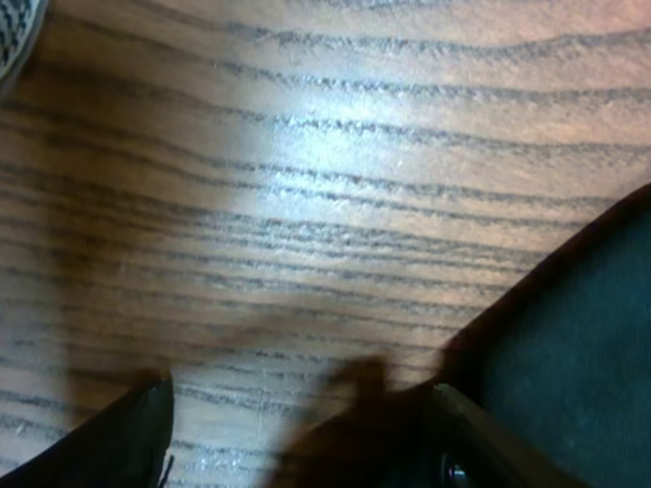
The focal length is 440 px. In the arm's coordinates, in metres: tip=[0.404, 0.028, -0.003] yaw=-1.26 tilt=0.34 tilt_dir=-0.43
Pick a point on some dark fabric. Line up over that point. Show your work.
Dark fabric: at (608, 366)
Spot straight below the gripper: (287, 378)
Gap right in the picture ≈ 0.072 m
Gap up in the picture ≈ 0.005 m
Picture right, in the arm's axes = (cos(yaw), sin(yaw)) = (cos(-1.26), sin(-1.26)) = (0.306, -0.952)
Picture up, in the arm's axes = (-sin(yaw), cos(yaw)) = (0.952, 0.306)
Move = gap right × picture right + gap up × picture up = 0.072 × (0.306, -0.952) + 0.005 × (0.952, 0.306) = (0.027, -0.067) m
New position = tip + move = (0.404, 0.028) + (0.027, -0.067) = (0.431, -0.039) m
Length of the move = √(0.027² + (-0.067)²) = 0.072 m
Lined up already (within 0.02 m)? 0.072 ≥ 0.02, so no
